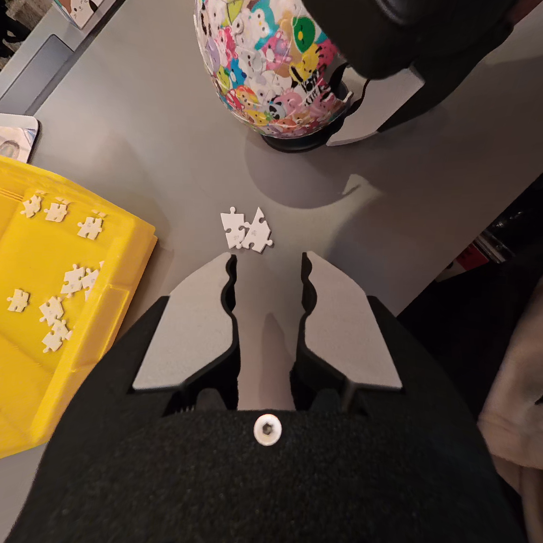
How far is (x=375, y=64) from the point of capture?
0.204 feet

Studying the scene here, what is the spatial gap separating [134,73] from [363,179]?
1.154 feet

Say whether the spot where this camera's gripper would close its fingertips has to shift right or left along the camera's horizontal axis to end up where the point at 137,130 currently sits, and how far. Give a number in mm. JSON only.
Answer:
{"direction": "left", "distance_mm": 172}

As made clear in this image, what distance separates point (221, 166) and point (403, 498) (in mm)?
268

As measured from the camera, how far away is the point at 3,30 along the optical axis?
1035mm

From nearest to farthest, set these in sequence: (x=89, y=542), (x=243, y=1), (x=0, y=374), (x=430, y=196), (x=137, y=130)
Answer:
1. (x=89, y=542)
2. (x=243, y=1)
3. (x=430, y=196)
4. (x=0, y=374)
5. (x=137, y=130)

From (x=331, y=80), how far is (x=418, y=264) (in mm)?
142

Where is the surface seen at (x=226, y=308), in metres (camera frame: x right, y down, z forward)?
(-0.018, 0.015, 0.089)

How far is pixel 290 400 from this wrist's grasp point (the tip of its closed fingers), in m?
0.123

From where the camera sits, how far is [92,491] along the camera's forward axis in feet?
0.134

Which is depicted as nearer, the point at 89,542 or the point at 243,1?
the point at 89,542

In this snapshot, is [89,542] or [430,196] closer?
[89,542]

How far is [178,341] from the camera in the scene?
0.073 metres

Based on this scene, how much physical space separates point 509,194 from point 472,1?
135 mm

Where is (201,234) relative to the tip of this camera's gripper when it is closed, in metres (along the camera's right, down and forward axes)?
(-0.072, -0.029, 0.095)

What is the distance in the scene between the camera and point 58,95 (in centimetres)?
35.7

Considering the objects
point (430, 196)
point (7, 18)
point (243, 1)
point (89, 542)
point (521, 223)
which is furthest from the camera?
point (7, 18)

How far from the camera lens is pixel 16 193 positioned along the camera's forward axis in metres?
0.322

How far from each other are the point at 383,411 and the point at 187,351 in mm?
56

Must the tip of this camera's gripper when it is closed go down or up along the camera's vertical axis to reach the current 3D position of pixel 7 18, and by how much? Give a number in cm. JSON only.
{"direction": "up", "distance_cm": 114.2}

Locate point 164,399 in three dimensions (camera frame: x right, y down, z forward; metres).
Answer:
(-0.027, 0.033, 0.058)

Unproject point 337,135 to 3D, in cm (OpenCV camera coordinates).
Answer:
(5.4, -11.2, 18.8)

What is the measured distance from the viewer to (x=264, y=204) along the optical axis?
0.224 m

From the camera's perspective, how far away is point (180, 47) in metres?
0.298

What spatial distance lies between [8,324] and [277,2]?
0.432 metres

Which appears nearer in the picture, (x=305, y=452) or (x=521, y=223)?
(x=305, y=452)

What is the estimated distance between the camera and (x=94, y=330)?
0.645ft
